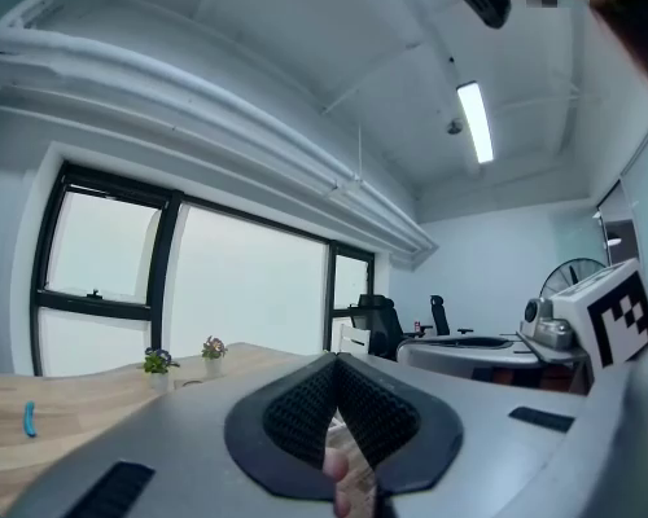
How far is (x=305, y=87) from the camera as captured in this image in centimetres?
172.7

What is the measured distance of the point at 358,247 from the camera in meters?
2.681

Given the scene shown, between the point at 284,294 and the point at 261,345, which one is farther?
the point at 284,294

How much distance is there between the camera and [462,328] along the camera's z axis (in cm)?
263.5

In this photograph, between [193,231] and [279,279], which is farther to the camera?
[279,279]

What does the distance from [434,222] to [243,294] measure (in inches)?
131.07

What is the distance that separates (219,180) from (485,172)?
156.33 inches

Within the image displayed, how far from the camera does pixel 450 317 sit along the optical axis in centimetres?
279.6

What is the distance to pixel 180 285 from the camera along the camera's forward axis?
130.5 cm

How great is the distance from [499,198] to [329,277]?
309.4 cm

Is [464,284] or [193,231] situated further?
[464,284]

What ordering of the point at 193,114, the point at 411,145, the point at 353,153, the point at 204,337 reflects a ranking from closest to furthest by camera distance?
1. the point at 193,114
2. the point at 204,337
3. the point at 353,153
4. the point at 411,145

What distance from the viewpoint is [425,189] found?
345.6 cm

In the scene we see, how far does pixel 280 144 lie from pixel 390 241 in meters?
2.202

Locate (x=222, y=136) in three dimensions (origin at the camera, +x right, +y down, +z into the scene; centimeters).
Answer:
(-61.1, -73.1, 98.7)

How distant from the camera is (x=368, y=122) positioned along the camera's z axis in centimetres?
220.0

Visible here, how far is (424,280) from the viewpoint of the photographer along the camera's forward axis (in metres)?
3.225

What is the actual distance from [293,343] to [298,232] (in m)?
1.187

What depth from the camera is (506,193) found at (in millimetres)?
2414

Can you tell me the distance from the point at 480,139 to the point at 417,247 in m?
2.034

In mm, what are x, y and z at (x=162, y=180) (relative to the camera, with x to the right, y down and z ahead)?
(-1122, -544, 1091)

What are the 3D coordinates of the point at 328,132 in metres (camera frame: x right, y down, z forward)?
(0.043, -1.426, 1.981)

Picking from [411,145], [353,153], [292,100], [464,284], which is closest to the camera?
[292,100]
